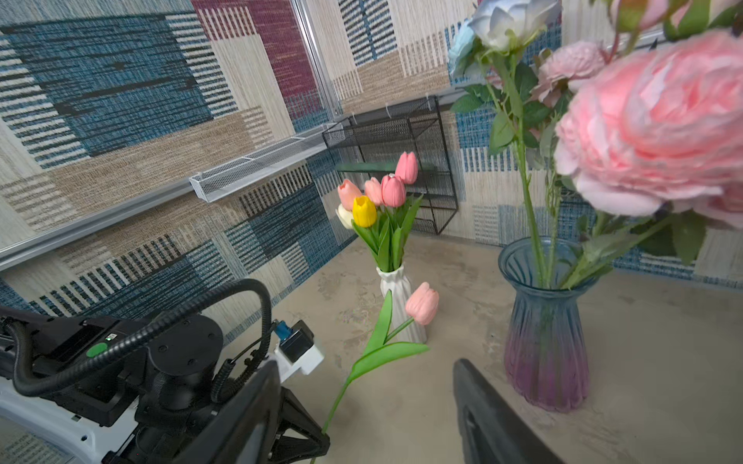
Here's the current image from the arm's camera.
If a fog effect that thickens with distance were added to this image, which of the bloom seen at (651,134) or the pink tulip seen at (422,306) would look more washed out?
the pink tulip

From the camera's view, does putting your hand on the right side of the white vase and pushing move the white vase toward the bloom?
no

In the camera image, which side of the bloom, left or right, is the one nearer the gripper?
left

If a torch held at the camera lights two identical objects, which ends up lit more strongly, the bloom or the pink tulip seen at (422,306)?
the bloom

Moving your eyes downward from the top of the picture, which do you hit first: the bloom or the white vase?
the bloom

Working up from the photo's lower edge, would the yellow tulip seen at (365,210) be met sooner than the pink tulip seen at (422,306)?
no

